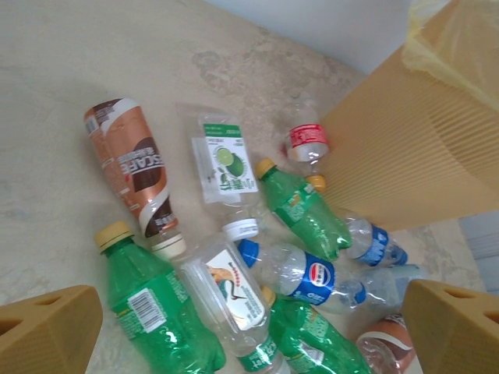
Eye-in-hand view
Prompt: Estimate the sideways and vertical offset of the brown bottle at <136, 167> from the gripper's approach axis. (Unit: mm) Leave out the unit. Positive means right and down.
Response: (-105, 39)

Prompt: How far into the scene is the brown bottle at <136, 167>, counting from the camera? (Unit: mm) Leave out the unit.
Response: 285

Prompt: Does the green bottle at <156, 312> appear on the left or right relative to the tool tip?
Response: left

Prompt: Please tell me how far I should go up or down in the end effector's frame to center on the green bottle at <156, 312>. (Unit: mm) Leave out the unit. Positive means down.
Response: 124

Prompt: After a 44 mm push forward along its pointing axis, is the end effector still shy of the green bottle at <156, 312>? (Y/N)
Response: Y

